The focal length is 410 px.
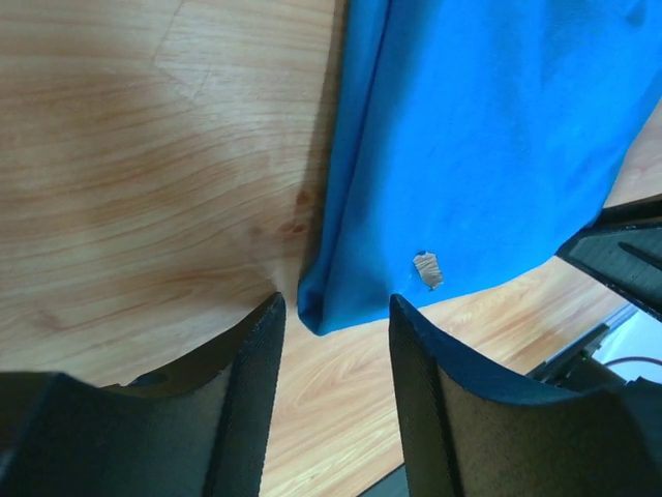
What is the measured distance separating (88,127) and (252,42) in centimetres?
4.3

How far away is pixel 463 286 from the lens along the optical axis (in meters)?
0.183

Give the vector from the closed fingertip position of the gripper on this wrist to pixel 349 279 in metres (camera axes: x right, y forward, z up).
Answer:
(0.005, -0.009, 0.011)

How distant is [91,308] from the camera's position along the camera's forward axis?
0.109 m

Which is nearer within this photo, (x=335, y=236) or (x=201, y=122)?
(x=201, y=122)

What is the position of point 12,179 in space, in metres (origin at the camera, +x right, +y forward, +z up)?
(-0.068, 0.084, 0.015)

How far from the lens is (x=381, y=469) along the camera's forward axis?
0.324 meters

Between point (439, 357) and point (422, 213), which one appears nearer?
point (439, 357)

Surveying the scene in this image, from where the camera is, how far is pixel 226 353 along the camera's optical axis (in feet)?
0.299

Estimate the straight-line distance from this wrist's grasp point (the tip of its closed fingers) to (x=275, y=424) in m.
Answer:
0.083

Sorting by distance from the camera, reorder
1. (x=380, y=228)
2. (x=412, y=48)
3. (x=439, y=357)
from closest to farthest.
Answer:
(x=439, y=357) → (x=412, y=48) → (x=380, y=228)

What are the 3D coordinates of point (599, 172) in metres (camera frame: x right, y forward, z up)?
(0.136, 0.207, 0.041)

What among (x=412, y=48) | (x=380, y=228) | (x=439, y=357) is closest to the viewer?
(x=439, y=357)

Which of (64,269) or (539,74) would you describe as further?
(539,74)

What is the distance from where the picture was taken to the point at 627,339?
758 mm

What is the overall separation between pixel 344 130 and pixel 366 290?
0.056 m

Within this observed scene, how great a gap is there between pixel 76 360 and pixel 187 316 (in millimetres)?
32

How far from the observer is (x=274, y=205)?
0.419 feet

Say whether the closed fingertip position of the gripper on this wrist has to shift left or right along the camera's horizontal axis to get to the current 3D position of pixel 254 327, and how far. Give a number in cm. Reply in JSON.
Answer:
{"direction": "left", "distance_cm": 2.1}

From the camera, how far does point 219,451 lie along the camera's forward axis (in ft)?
0.237

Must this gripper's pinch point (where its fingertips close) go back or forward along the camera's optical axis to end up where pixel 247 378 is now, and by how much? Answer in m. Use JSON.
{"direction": "back", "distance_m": 0.057}

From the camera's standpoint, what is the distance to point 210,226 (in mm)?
118

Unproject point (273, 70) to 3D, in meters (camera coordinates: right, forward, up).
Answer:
(-0.017, 0.105, 0.047)

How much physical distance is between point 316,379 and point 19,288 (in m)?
0.130

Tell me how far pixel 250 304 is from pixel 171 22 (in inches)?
3.52

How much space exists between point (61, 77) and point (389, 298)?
0.119m

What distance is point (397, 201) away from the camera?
0.434 ft
